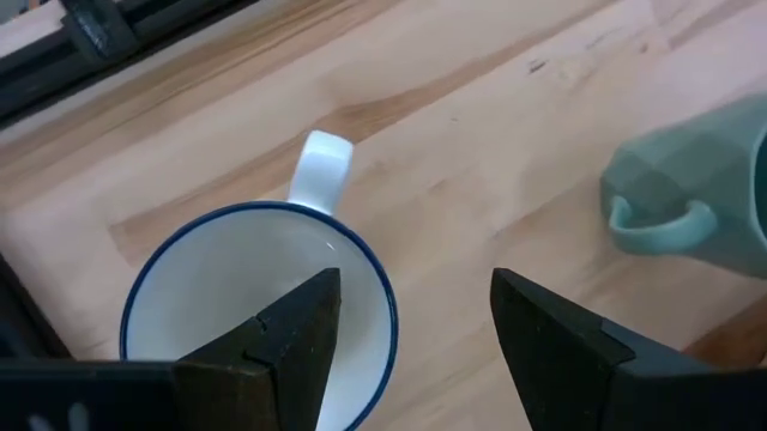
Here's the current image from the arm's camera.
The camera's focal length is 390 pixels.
Q1. How far is the white blue-rimmed mug laterally from where the fingertips are (inches)? Round it.
A1. left by 2 inches

Q2. right shift needed to reach the mug handle at (318,183)? (yes/no)
A2. no

Q3. Looking down the gripper's axis, how far ahead of the tips is the mug handle at (318,183) (inches)? Round it.
A3. 1 inch

Q4. In the robot's wrist image, does the tool tip move up or down to aim at the mug handle at (318,183)?
A4. up

Q5. Checking: how far is the white blue-rimmed mug from my camera right now (inches)? Round it.
A5. 5 inches

